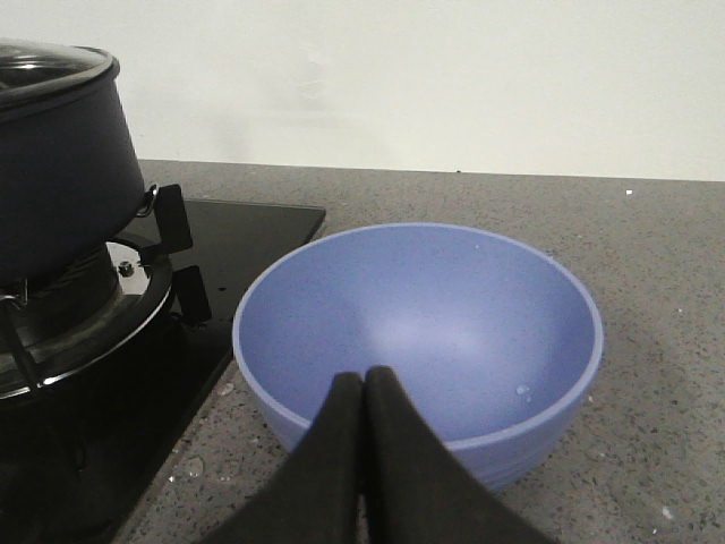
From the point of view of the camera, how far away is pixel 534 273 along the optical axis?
26.0cm

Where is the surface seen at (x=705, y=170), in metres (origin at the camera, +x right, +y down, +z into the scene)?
(0.305, -0.081, 0.504)

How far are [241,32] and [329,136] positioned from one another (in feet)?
0.41

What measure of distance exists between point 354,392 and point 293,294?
169 millimetres

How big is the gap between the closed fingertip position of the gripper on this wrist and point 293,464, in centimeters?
4.0

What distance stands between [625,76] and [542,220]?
0.502 feet

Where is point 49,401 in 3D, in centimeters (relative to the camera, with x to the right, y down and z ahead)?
(-16.4, 7.3, 28.8)

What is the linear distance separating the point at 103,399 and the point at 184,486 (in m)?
0.07

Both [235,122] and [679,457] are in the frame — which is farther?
[235,122]

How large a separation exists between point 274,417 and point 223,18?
44.1 cm

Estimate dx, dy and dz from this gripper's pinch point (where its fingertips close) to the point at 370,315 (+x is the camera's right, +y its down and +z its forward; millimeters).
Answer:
(1, -3, 174)

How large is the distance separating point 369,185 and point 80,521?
1.180ft

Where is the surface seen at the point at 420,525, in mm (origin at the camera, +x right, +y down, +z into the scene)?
(6, 30, 63)

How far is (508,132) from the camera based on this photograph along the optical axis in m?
0.52

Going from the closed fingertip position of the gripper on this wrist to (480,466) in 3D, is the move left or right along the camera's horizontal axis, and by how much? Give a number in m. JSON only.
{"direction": "right", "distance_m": 0.037}

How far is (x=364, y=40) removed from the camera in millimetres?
504

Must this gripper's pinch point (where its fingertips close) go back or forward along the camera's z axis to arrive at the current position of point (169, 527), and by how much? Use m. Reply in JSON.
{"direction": "forward", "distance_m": 0.113}

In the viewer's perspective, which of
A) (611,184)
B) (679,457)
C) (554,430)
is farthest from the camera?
(611,184)

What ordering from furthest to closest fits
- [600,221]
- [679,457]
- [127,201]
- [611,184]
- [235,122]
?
[235,122], [611,184], [600,221], [127,201], [679,457]

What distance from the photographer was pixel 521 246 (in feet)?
0.87

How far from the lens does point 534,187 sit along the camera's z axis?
492mm

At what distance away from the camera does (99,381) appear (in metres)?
0.30

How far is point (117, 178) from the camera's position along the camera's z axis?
30.6 centimetres

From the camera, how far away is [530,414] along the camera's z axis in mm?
246

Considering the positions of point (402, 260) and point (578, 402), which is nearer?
point (578, 402)

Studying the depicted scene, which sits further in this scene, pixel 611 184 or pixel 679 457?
pixel 611 184

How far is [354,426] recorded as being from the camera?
3.51 inches
